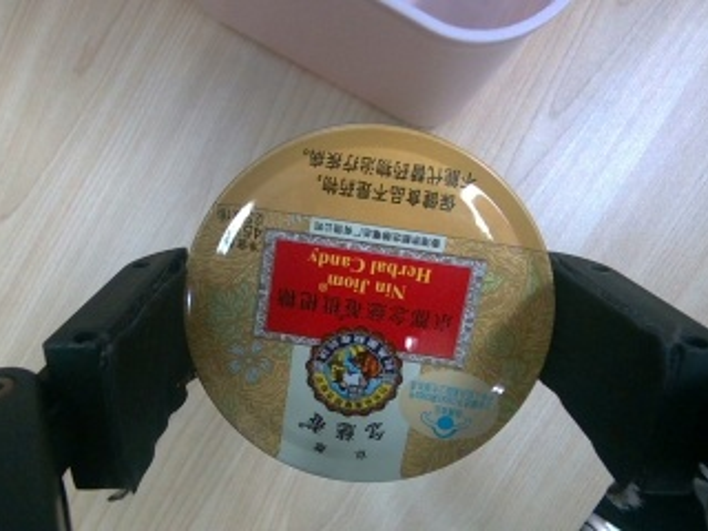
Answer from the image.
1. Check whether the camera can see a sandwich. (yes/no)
no
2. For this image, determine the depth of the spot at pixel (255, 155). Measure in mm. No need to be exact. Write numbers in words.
two hundred forty-seven millimetres
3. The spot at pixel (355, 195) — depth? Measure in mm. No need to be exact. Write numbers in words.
eighty-five millimetres
